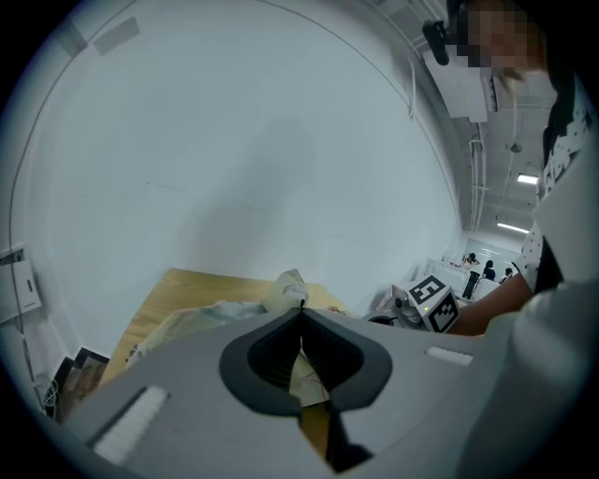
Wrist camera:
The white wall at (x=234, y=140) sits 37.0 cm from the camera.
The camera is separated from the point at (x=238, y=184) by 41.1 cm.
Along the viewing axis, the point at (x=393, y=191) lies beyond the point at (x=367, y=158) by 14.5 cm.
By my estimate, the point at (x=212, y=192) is 38.4 cm from the camera.
In camera coordinates, the point at (x=405, y=131) has a depth of 70.8 cm.
The z-distance from the camera to the point at (x=240, y=212) is 43.5 cm.
Going straight from the point at (x=393, y=191) to the white wall at (x=234, y=140) covers 87.5 cm.
Going straight from the point at (x=367, y=158) to the point at (x=212, y=192) covers 69.3 cm.
